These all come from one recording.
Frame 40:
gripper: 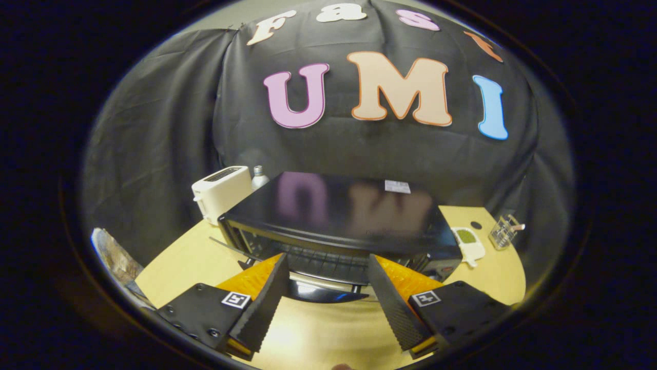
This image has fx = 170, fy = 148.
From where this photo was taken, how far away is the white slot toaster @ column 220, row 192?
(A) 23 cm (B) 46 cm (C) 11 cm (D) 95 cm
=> (B) 46 cm
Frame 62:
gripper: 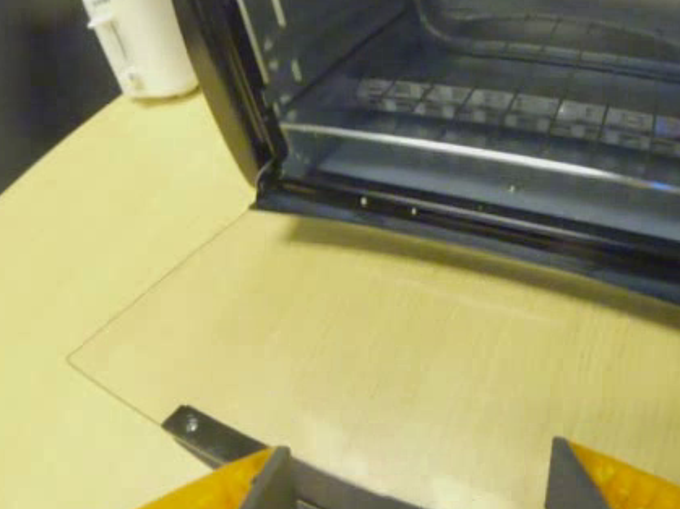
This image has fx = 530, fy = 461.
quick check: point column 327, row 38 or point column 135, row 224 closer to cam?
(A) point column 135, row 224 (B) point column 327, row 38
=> (B) point column 327, row 38
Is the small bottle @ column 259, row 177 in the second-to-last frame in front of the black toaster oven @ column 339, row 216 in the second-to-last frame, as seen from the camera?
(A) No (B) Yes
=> (A) No
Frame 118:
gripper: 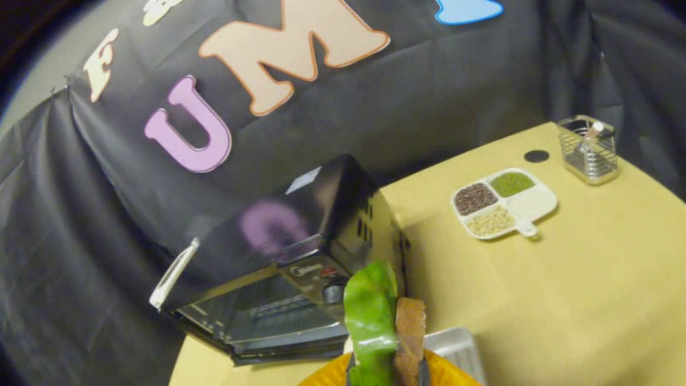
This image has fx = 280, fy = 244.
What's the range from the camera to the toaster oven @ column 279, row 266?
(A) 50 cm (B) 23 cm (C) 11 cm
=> (B) 23 cm
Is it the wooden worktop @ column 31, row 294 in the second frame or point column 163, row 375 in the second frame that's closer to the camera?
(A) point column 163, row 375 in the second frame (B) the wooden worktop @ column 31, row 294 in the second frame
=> (A) point column 163, row 375 in the second frame
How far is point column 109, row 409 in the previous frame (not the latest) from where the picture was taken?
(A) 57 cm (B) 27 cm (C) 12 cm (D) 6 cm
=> (B) 27 cm
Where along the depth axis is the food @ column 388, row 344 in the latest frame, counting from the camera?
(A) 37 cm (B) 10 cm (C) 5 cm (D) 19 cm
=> (B) 10 cm
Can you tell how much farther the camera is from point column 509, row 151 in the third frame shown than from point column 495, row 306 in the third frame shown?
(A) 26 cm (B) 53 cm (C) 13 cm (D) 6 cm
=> (A) 26 cm
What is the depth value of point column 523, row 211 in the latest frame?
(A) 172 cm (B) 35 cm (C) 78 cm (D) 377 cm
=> (B) 35 cm
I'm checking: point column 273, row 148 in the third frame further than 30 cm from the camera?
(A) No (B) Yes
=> (B) Yes
